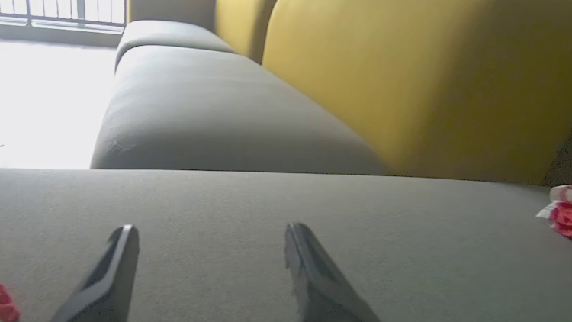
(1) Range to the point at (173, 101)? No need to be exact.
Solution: Approximately 31 inches
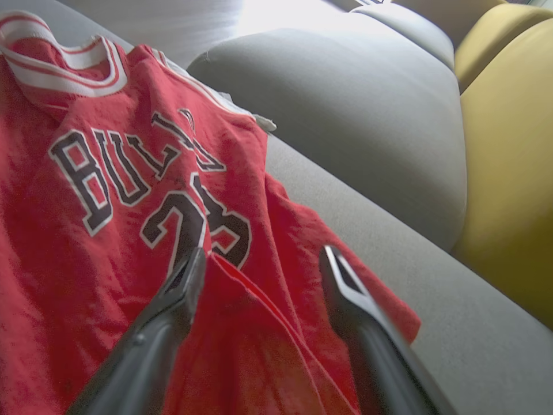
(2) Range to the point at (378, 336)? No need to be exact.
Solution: Approximately 3 inches
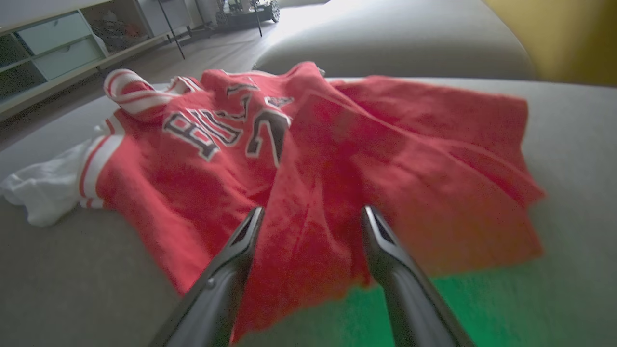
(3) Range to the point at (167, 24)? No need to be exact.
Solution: Approximately 85 inches
